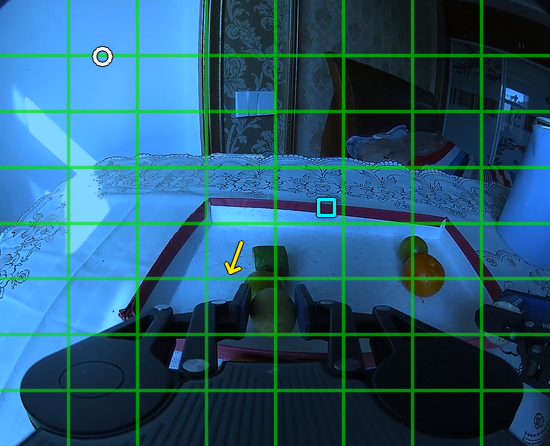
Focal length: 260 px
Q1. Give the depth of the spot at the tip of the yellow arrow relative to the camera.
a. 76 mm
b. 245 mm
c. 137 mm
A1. b. 245 mm

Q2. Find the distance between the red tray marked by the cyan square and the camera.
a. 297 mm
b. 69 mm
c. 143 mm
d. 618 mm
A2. a. 297 mm

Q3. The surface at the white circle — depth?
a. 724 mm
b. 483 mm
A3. b. 483 mm

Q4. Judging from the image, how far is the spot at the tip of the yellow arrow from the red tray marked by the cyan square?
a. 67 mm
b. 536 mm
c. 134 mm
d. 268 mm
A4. c. 134 mm

